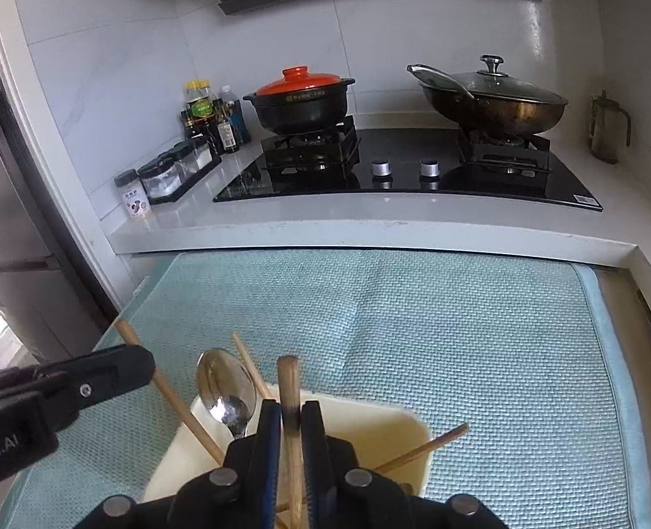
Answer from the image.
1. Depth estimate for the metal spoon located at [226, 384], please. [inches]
8.2 inches from the camera.
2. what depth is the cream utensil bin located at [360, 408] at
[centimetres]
20.0 centimetres or so.
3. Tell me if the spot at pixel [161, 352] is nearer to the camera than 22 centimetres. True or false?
false
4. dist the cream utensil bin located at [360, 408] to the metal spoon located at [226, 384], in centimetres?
Approximately 8.8 centimetres.
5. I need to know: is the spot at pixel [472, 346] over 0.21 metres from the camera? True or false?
true
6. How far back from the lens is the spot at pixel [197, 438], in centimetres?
Somewhere near 18.5 centimetres.
